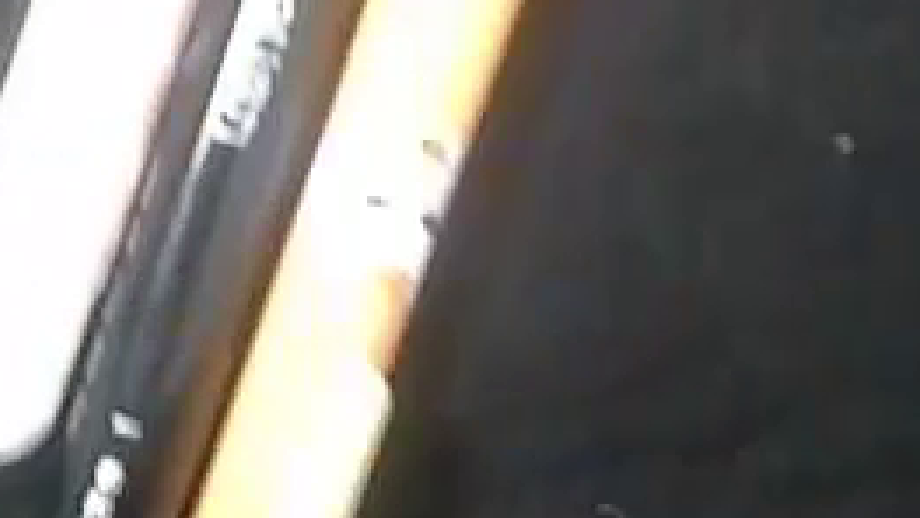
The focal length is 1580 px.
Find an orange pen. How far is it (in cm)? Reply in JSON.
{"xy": [439, 75], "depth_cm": 12.7}
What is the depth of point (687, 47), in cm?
13.3
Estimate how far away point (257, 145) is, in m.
0.128
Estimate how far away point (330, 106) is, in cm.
13.0
